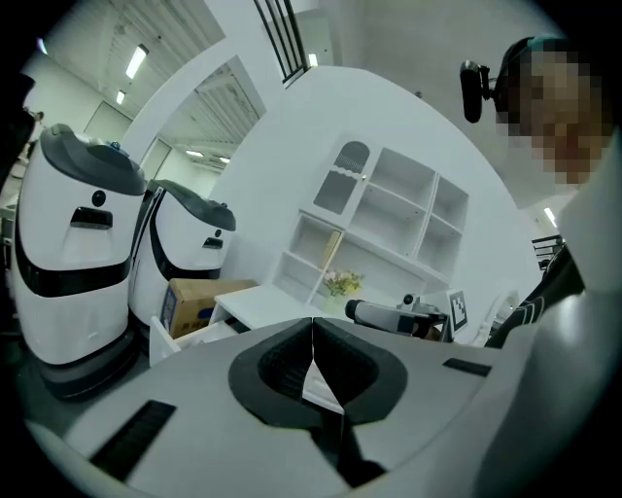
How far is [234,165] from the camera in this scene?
1352 millimetres

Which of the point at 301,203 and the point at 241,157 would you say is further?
the point at 241,157

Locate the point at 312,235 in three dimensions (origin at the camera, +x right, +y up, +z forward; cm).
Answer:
(0.6, 9.3, 108.9)

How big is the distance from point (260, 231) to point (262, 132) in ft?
3.835

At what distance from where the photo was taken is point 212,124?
236.9 centimetres

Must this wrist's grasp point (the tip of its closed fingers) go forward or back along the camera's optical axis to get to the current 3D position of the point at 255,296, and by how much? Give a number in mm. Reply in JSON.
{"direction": "forward", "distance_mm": 581}

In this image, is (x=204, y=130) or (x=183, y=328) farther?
(x=204, y=130)

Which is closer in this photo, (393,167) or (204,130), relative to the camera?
(393,167)

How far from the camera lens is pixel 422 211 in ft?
2.546

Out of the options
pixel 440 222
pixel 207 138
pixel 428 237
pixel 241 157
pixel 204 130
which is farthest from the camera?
pixel 207 138

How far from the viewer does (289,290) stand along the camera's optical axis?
3.458 ft

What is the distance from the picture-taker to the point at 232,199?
4.238 feet

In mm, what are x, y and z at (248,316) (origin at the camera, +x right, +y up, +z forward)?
(-236, -255, 494)

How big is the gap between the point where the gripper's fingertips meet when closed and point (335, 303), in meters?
0.930

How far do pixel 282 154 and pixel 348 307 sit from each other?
4.893 feet

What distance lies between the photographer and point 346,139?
0.874 m

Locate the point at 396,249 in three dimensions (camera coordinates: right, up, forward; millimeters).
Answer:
(620, -8, 994)

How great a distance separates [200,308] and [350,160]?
1.180 metres

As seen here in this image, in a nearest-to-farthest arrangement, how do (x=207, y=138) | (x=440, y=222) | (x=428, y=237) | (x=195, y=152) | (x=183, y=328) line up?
(x=183, y=328) → (x=440, y=222) → (x=428, y=237) → (x=207, y=138) → (x=195, y=152)

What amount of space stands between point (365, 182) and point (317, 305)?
2.880 feet

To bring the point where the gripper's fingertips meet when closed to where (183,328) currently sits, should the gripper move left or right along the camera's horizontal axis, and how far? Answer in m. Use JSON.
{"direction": "left", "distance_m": 0.598}

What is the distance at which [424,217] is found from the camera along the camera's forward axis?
748mm

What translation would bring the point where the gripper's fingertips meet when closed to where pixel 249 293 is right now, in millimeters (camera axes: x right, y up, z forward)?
(-319, -171, 574)

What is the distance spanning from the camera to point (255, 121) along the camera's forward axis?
199.8 centimetres

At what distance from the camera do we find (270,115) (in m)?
1.393

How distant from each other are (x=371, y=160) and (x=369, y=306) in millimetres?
980

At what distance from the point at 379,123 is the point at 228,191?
5.460ft
